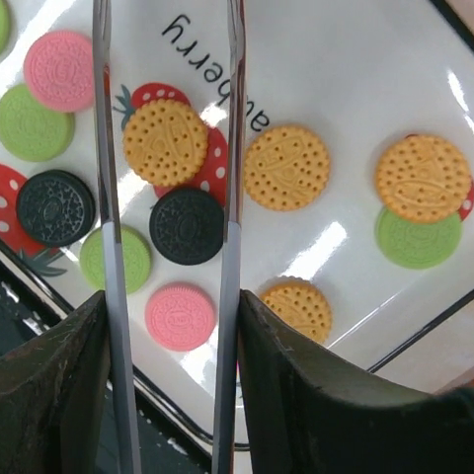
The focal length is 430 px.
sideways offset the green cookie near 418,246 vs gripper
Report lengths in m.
Best guess: 0.137 meters right.
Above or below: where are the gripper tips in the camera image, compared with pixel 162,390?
The gripper tips appear above pixel 162,390 in the camera image.
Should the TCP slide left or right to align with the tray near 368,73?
Right, as far as I can tell.
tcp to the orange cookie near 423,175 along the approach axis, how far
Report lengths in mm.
Roughly 91 millimeters.
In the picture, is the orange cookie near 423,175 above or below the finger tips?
The orange cookie near 423,175 appears above the finger tips in the picture.
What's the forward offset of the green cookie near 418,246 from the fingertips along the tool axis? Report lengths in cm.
7.3 centimeters ahead.
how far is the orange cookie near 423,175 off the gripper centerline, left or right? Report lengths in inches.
5.1 inches right or so.
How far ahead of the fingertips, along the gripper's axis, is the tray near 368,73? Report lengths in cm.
Approximately 13.8 centimeters.
